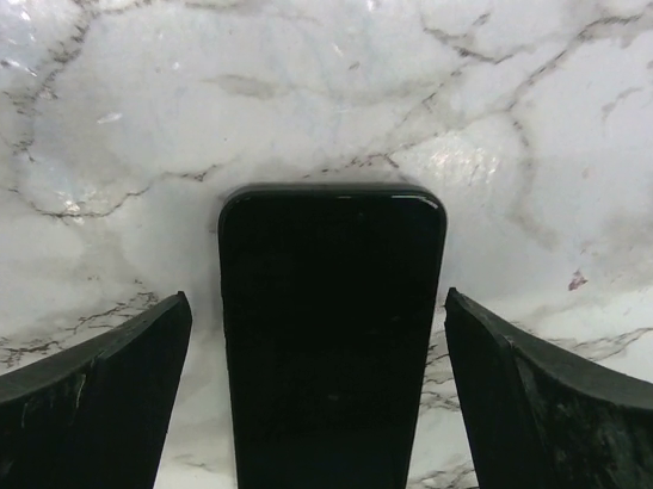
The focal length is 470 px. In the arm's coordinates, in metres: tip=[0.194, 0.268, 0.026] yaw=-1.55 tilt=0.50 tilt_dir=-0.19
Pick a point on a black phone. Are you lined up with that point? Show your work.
Black phone: pixel (331, 266)
Going straight down, the gripper lands at: (315, 296)
Error right in the image ≈ 0.005 m
Error up in the image ≈ 0.010 m
Image right, in the arm's axes = (cos(yaw), sin(yaw)) = (cos(-1.55), sin(-1.55)) = (0.021, -1.000)
Image up, in the arm's axes = (-sin(yaw), cos(yaw)) = (1.000, 0.021)
Move = error right * image right + error up * image up = 0.005 * (0.021, -1.000) + 0.010 * (1.000, 0.021) = (0.010, -0.005) m
New position = tip + move = (0.194, 0.268) + (0.010, -0.005) = (0.204, 0.263) m
Length of the move = sqrt(0.010^2 + (-0.005)^2) = 0.011 m
Lined up (within 0.02 m)? 0.011 < 0.02, so yes
